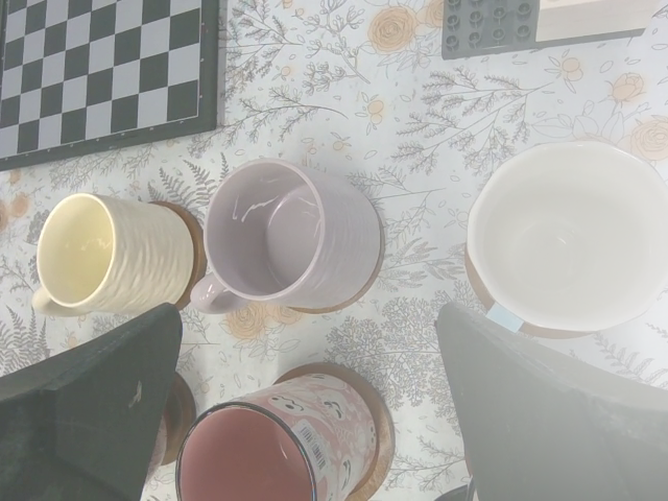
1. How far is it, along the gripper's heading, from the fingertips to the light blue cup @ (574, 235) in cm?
10.9 cm.
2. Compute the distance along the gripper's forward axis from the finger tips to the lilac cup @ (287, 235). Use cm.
17.2 cm.
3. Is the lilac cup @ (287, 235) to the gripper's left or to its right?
Left.
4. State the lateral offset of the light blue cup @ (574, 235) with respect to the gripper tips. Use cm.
Right: 16.6 cm.
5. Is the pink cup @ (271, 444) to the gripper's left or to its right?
Left.
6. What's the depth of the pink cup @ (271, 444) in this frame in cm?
24.8 cm.
